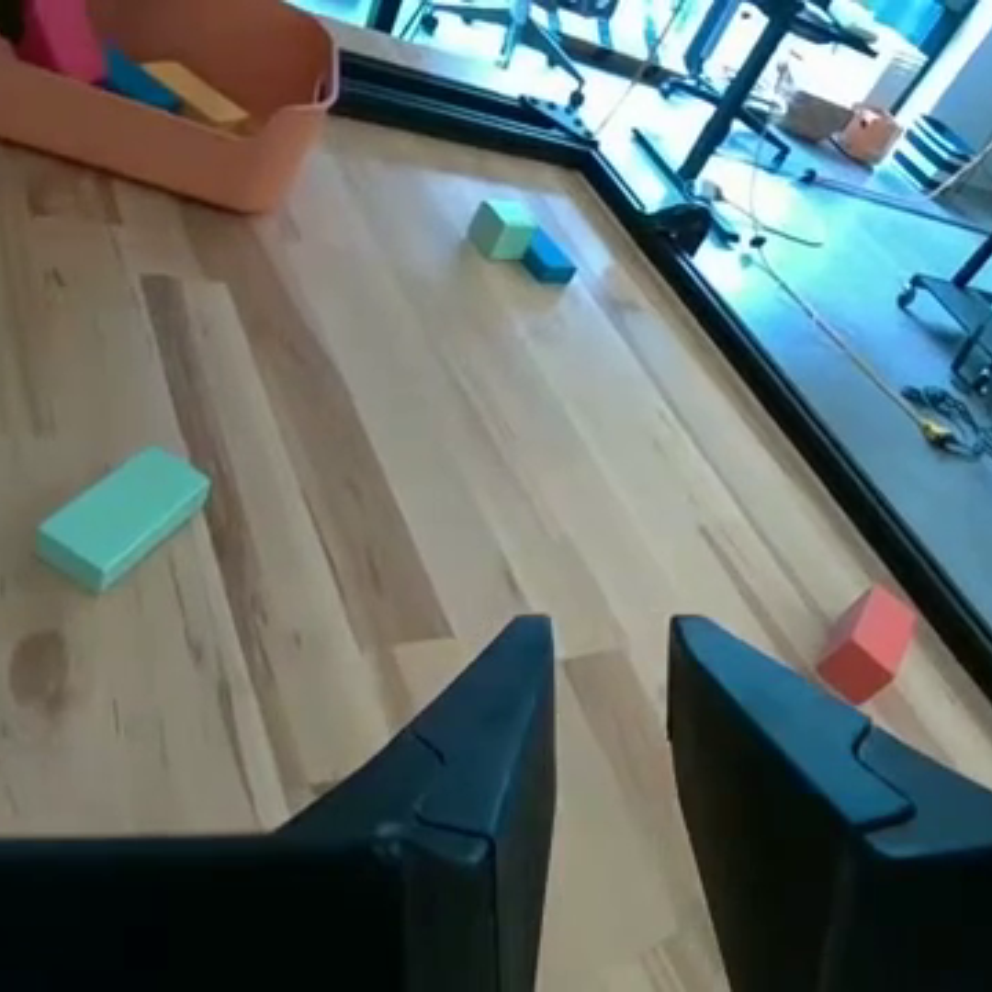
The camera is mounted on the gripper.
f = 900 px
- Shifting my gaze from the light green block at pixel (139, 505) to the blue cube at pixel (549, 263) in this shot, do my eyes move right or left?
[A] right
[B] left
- A
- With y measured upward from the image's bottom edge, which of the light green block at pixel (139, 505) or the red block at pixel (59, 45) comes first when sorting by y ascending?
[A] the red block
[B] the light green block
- B
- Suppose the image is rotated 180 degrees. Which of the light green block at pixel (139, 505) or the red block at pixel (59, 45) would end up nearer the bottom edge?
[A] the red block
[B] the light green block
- A
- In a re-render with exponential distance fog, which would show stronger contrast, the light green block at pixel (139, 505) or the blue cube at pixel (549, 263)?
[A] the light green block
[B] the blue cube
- A
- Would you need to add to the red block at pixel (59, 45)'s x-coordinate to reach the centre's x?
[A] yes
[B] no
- A
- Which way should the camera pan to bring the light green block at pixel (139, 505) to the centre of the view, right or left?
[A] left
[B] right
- A
